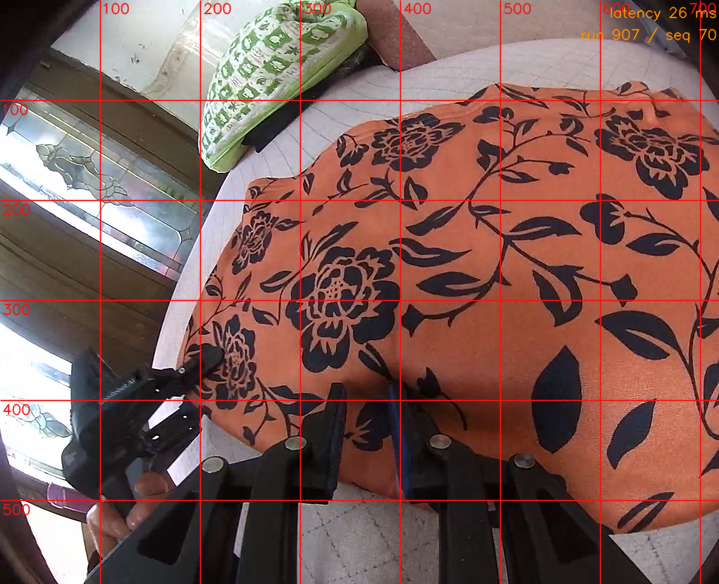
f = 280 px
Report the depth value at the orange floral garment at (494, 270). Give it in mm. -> 109 mm
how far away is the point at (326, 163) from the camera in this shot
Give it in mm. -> 230 mm
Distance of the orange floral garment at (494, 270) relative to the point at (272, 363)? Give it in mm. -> 141 mm
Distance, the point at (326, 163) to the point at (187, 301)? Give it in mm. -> 359 mm
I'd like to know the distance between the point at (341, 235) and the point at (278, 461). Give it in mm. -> 141 mm
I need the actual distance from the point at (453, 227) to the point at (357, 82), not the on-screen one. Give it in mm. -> 469 mm
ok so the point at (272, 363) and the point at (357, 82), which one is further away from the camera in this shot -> the point at (357, 82)
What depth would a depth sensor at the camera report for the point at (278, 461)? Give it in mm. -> 67 mm
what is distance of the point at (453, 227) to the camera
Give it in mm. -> 130 mm
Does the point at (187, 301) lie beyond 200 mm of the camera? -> yes
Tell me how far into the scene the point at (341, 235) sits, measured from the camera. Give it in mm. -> 173 mm
